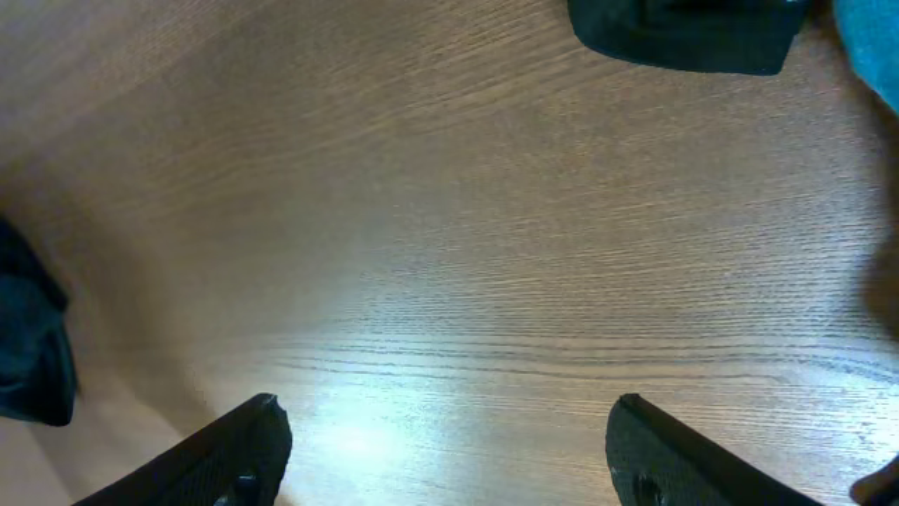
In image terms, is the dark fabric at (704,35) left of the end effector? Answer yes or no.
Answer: no
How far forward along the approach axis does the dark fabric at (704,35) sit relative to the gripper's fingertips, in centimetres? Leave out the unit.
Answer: 13.5
